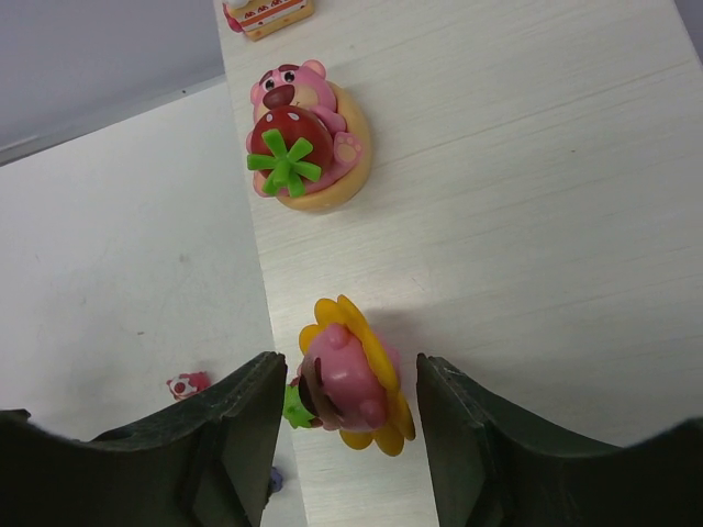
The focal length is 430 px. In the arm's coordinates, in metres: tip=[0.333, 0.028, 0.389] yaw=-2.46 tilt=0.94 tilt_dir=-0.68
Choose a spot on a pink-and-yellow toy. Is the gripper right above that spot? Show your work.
Pink-and-yellow toy: pixel (345, 389)
Spot straight below the gripper: (340, 316)
Offset right in the image ≈ 0.007 m
Offset up in the image ≈ -0.020 m
Image right, in the arm's axes = (cos(yaw), sin(yaw)) = (cos(-2.46), sin(-2.46)) = (-0.777, -0.630)
Image up, in the arm's axes = (-sin(yaw), cos(yaw)) = (0.630, -0.777)
Move = offset right × image right + offset up × image up = 0.007 × (-0.777, -0.630) + (-0.020) × (0.630, -0.777) = (-0.018, 0.011) m
Goal = tip + move = (0.333, 0.028) + (-0.018, 0.011) = (0.315, 0.039) m
Distance to move = √((-0.018)² + 0.011²) = 0.021 m
Lined up (within 0.02 m)? 0.021 ≥ 0.02, so no
